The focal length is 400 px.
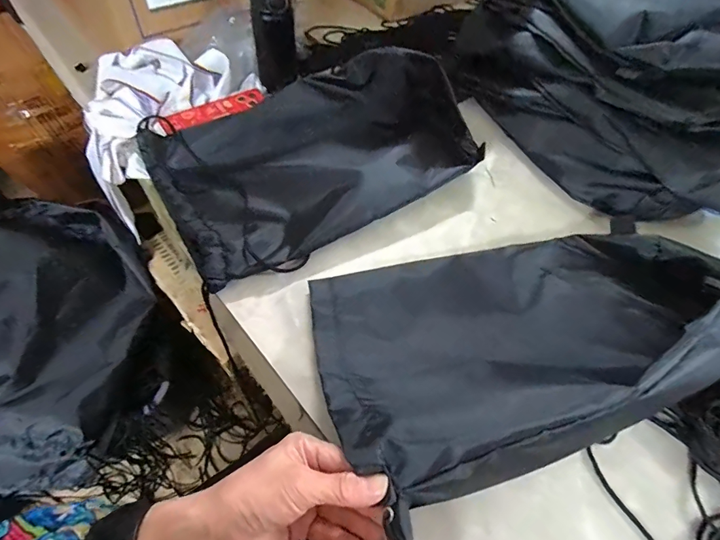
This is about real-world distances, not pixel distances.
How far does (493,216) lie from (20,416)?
0.751 metres

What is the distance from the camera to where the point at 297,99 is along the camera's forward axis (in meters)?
0.562

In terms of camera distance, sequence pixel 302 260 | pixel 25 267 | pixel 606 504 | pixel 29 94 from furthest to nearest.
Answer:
pixel 29 94, pixel 25 267, pixel 302 260, pixel 606 504

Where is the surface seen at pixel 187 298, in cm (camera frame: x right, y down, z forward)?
(-31.0, 5.1, 71.2)

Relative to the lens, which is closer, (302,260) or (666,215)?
(302,260)

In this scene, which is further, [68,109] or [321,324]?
[68,109]

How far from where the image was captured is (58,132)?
3.478ft

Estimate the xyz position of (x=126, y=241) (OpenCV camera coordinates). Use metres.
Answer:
(-0.441, -0.054, 0.747)

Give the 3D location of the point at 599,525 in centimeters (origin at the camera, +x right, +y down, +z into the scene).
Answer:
(19.8, 21.0, 32.7)

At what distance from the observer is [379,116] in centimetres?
55.1

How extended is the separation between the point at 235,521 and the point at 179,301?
53.9 centimetres

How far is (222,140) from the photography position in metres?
0.544

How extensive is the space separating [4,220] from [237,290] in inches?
22.08

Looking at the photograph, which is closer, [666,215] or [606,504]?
[606,504]

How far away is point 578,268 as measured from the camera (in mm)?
467

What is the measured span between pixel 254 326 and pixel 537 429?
272 millimetres

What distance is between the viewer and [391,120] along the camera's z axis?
0.549 meters

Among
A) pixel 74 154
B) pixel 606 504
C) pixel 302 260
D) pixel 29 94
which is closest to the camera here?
pixel 606 504

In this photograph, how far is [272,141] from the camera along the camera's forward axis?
55.1 cm

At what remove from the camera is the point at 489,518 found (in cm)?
32.3

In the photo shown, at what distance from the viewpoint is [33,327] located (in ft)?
2.204

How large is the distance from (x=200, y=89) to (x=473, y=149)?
0.411 meters

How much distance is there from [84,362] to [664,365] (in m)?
0.784
